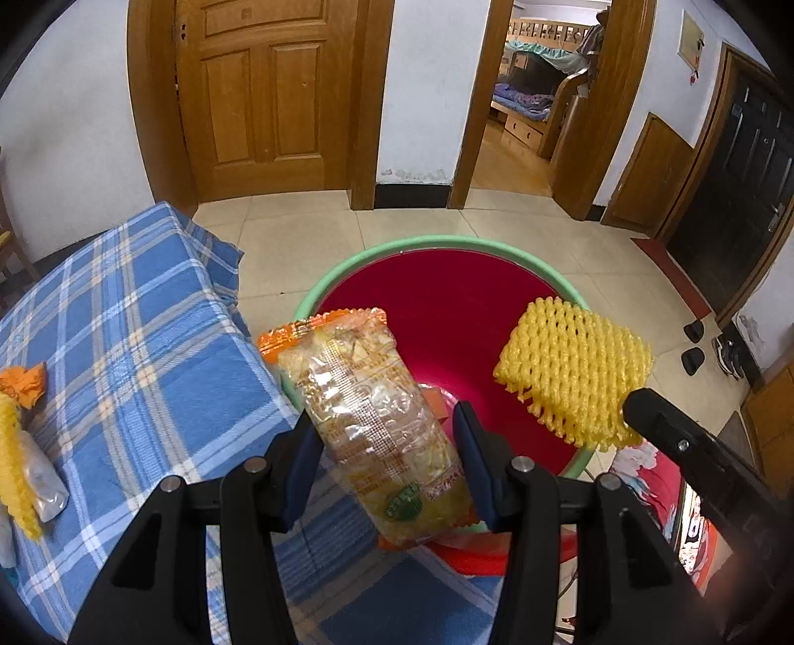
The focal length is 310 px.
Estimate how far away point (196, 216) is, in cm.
116.4
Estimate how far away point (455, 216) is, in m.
1.322
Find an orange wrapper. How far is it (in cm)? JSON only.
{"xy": [271, 343], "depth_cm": 11.1}
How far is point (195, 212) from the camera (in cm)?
118.6
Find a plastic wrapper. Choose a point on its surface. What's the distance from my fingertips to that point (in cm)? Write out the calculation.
Where the fingertips would meet: pixel (392, 407), depth ≈ 13.1 cm
Plastic wrapper: pixel (367, 408), depth ≈ 10.0 cm
Ahead = object depth - fingertip depth = 10.0 - 13.1 = -3.1 cm
Right of the fingertips ≈ -0.8 cm
Down from the fingertips ≈ -0.8 cm
Straight-line distance = sqrt(ahead^2 + right^2 + down^2) = sqrt((-3.1)^2 + (-0.8)^2 + (-0.8)^2) = 3.3 cm
